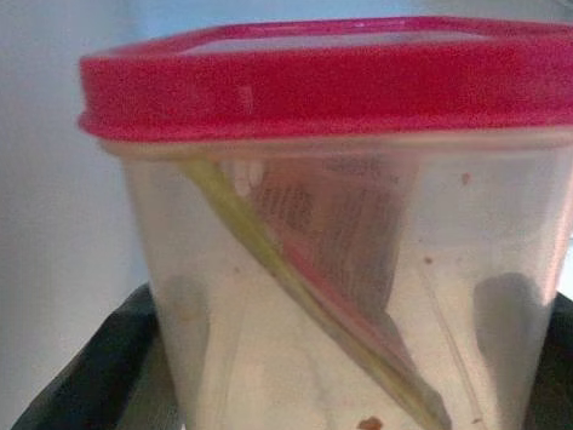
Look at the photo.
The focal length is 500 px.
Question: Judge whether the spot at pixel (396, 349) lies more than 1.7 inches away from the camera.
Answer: Yep.

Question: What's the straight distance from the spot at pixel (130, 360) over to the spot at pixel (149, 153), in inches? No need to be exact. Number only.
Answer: 1

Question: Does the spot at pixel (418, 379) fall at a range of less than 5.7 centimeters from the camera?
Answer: Nope.

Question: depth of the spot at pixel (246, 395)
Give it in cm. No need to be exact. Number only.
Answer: 8

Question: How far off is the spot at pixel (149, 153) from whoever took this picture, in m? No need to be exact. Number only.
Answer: 0.06

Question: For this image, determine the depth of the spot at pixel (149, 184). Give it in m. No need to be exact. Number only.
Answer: 0.06

